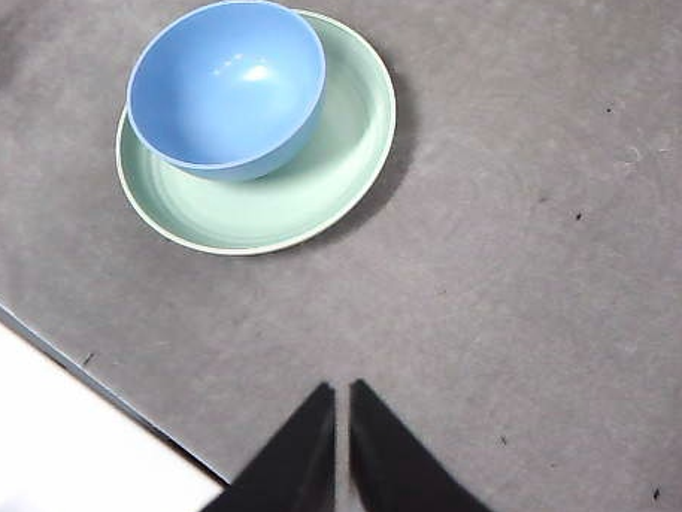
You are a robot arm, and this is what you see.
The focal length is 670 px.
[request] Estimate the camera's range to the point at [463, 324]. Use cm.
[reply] 41.4 centimetres.
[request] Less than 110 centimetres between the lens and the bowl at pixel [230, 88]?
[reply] yes
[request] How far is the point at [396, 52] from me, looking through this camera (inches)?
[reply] 19.7 inches from the camera.
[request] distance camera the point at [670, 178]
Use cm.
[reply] That's 42.9 centimetres.
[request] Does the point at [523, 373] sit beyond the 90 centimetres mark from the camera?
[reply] no
